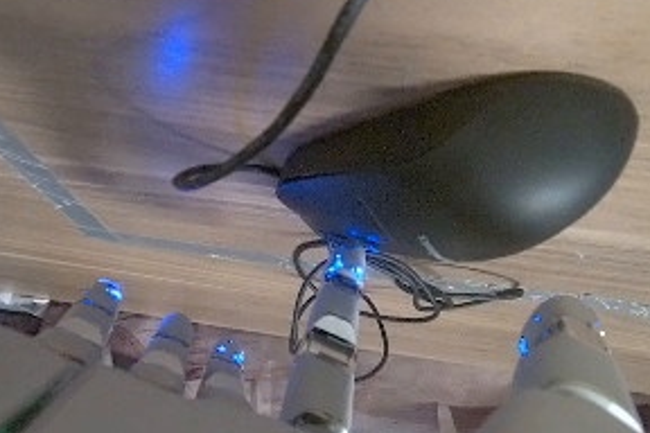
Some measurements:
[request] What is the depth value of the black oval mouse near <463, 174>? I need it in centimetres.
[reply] 13.1 centimetres.
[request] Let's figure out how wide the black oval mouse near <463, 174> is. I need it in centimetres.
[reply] 4.8 centimetres.
